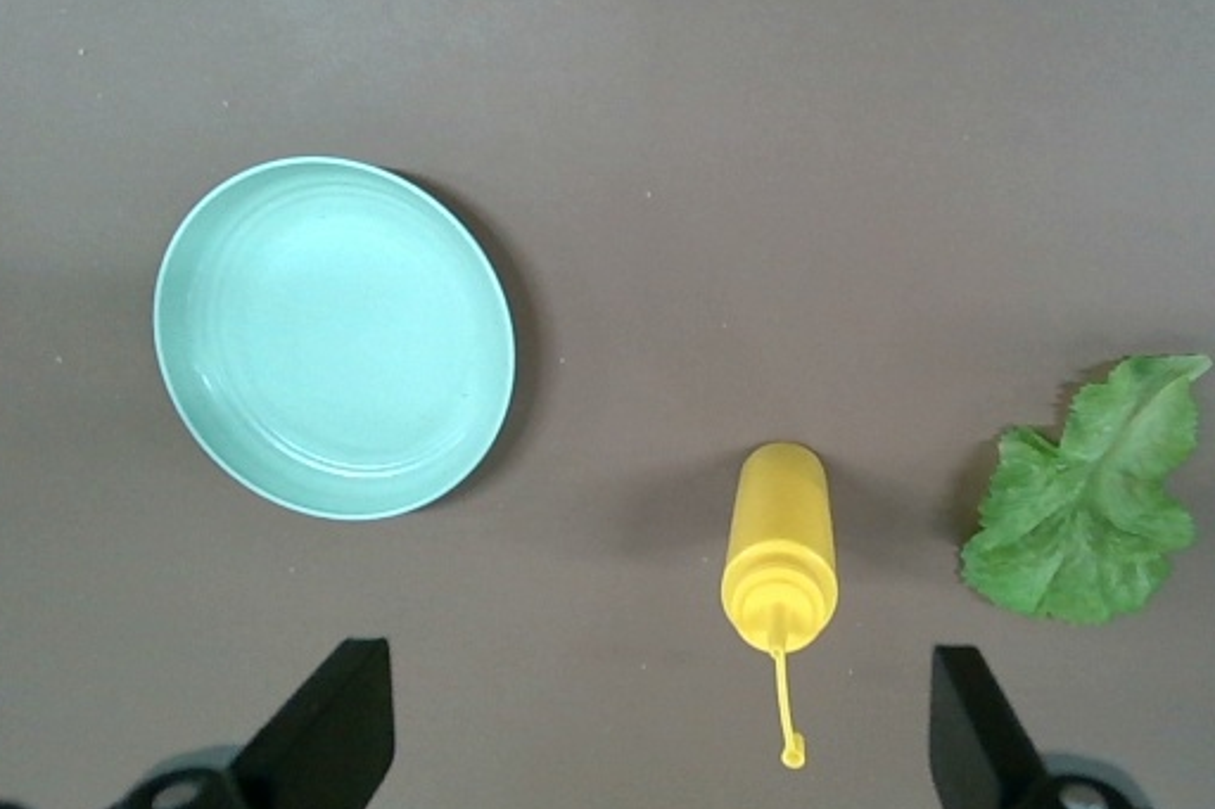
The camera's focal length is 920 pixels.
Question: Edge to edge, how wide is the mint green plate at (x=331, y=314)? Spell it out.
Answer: one hundred ninety-four millimetres

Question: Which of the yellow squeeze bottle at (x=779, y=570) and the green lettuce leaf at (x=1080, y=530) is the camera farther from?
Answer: the green lettuce leaf

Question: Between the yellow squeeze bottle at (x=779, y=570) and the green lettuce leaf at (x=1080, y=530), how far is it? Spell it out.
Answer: two hundred fifty-one millimetres

